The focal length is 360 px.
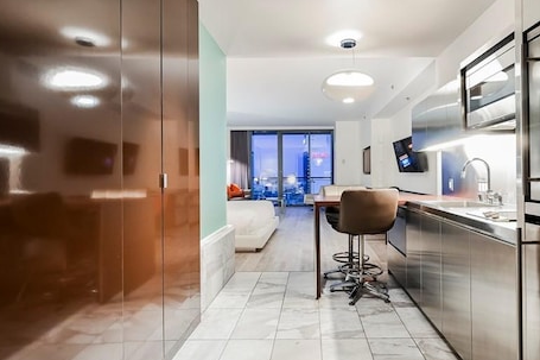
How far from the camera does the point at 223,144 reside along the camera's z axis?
13.4 ft

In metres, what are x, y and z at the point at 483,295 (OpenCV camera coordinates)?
(1.07, 0.58, 1.70)

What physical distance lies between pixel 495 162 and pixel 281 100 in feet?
18.2

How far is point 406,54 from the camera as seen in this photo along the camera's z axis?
150 inches

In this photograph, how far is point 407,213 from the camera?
10.4ft

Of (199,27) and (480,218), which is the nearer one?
(480,218)

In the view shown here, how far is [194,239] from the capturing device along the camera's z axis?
2.76 m

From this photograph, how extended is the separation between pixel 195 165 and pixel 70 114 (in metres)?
1.51

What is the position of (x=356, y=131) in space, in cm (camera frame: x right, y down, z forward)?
(263, -146, 1060)

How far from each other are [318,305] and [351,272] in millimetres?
691

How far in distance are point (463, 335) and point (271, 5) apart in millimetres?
2595

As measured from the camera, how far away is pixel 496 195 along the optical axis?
260cm

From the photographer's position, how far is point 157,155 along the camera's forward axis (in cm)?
213

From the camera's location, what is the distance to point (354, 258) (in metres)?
4.45

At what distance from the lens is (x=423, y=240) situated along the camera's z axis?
2.70 meters

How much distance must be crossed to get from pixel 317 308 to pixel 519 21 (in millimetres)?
2535

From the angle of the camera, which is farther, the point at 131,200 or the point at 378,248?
the point at 378,248

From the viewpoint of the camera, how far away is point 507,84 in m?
1.86

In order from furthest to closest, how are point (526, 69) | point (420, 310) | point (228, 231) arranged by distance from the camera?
point (228, 231) > point (420, 310) > point (526, 69)

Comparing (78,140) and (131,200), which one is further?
(131,200)

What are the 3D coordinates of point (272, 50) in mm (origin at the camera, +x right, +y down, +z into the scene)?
(41, -1377, 3854)

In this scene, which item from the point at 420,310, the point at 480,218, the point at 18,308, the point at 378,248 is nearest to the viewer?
the point at 18,308

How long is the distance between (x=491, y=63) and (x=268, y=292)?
2.72 metres
